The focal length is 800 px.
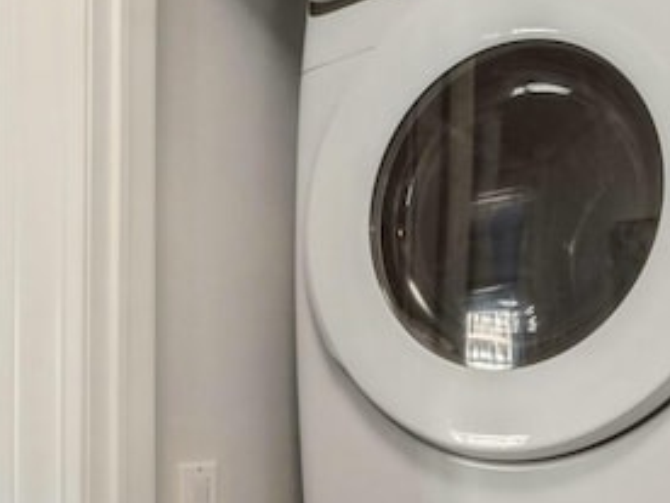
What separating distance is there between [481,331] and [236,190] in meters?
0.41

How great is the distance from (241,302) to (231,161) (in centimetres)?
19

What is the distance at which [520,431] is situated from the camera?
777mm

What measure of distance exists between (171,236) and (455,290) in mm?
351

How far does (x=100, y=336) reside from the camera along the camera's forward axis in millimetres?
842

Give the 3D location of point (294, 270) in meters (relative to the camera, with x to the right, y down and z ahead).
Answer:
(-0.05, 0.03, 1.13)

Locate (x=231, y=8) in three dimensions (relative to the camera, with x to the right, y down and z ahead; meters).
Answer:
(-0.13, -0.32, 1.13)

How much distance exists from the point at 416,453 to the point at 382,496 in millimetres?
74

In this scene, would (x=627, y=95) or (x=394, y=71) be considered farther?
(x=394, y=71)

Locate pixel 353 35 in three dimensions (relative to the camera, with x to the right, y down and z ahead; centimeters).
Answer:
(3, -26, 101)

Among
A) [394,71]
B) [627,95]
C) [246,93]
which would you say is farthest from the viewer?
[246,93]

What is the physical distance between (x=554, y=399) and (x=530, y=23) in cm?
39

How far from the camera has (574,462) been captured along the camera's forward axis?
0.76 meters

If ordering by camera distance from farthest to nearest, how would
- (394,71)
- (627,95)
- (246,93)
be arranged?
(246,93) → (394,71) → (627,95)

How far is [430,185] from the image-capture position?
3.14 feet

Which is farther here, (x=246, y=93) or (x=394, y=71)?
(x=246, y=93)

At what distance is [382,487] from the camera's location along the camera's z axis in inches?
35.6

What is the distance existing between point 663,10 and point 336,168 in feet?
1.32

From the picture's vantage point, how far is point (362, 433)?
93 centimetres

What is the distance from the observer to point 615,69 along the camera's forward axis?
79 centimetres

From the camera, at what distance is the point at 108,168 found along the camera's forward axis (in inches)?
33.8

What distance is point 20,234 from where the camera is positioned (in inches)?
34.2
